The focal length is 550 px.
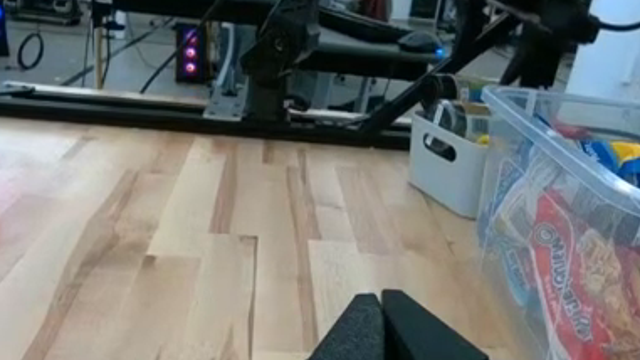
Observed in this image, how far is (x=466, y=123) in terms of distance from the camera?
1.880ft

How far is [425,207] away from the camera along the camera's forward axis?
1.899 feet

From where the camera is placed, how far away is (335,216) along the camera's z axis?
534 mm

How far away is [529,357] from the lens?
35.4 centimetres

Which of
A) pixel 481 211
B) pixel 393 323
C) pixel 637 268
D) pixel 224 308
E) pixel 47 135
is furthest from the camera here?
pixel 47 135

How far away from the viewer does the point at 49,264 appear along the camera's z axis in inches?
15.69

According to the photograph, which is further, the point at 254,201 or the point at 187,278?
the point at 254,201

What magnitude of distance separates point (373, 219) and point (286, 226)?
0.091m

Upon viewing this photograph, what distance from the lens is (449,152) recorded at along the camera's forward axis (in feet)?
1.896

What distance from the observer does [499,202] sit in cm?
42.9

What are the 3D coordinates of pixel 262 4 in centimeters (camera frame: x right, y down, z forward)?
(-11.2, -34.4, 110.0)

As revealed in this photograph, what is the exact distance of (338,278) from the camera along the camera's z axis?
425 mm

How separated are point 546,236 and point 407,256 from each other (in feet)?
0.484

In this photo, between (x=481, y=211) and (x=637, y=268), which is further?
(x=481, y=211)

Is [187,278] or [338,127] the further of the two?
[338,127]

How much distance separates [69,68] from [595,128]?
4.345 m

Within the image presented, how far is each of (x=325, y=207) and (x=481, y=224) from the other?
0.510ft

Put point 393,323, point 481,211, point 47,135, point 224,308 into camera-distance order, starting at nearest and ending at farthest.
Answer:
point 393,323 → point 224,308 → point 481,211 → point 47,135

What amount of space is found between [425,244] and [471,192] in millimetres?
96

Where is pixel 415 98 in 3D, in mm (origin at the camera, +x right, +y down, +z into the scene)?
(131, -110, 749)

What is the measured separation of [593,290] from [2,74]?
14.920 feet

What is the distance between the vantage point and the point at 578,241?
0.308 meters

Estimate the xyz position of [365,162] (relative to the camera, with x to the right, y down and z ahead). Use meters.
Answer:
(0.058, -0.021, 0.694)
